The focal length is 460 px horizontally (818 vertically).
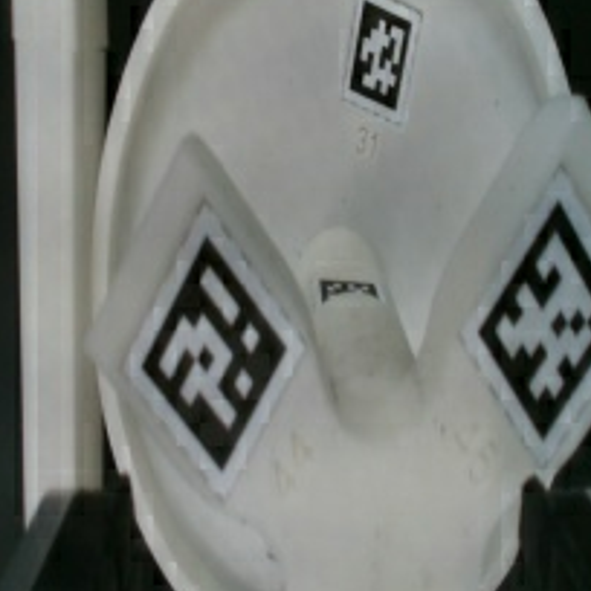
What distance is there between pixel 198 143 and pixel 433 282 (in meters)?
0.139

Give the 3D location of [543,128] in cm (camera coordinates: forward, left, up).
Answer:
(8.4, -4.5, 1.7)

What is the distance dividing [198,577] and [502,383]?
164mm

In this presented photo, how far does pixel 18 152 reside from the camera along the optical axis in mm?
163

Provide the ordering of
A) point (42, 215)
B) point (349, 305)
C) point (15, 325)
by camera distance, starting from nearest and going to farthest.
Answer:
point (349, 305), point (42, 215), point (15, 325)

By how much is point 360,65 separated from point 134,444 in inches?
5.20

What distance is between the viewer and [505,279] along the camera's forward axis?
8.4cm

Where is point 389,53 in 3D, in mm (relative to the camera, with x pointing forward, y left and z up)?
(182, -38, 54)

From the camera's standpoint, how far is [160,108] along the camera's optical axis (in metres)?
0.183

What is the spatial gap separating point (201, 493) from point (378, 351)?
1.83 inches

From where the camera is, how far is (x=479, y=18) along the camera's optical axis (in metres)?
0.178

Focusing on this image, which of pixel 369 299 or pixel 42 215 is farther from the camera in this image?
pixel 42 215

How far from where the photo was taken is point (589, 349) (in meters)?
0.087

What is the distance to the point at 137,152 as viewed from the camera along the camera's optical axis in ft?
0.604

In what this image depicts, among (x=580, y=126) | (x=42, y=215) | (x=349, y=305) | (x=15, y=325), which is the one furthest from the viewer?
(x=15, y=325)

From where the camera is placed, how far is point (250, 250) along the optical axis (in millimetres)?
83

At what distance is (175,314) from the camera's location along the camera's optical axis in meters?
0.085

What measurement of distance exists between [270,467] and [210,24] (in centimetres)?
12.2

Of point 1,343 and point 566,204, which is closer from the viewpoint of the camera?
point 566,204

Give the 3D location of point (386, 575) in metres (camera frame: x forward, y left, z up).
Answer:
(0.096, -0.019, -0.033)

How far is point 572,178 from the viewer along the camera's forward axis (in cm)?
8.1

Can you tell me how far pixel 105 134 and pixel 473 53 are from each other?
0.488 ft

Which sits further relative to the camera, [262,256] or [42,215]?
[42,215]
